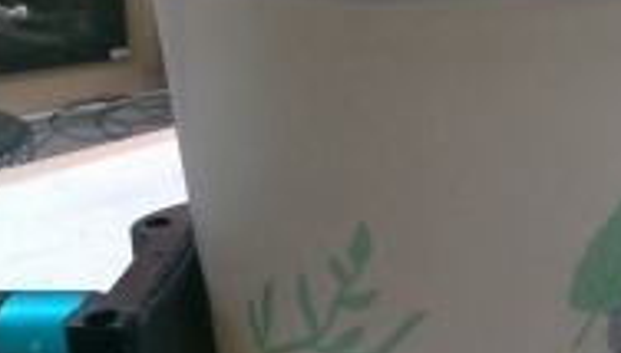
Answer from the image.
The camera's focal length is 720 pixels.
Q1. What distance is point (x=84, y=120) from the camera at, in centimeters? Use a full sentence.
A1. From where the picture was taken, point (x=84, y=120) is about 261.3 cm away.

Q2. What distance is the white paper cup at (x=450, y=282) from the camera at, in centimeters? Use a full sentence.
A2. From where the picture was taken, the white paper cup at (x=450, y=282) is about 5.9 cm away.

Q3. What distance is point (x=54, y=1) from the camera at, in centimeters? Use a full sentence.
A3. From where the picture was taken, point (x=54, y=1) is about 264.0 cm away.

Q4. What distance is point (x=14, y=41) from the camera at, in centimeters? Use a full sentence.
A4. From where the picture was taken, point (x=14, y=41) is about 258.2 cm away.

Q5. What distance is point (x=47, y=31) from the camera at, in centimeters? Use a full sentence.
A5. From where the picture was taken, point (x=47, y=31) is about 265.5 cm away.

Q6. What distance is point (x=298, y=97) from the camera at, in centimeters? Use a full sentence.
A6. From where the picture was taken, point (x=298, y=97) is about 5.7 cm away.

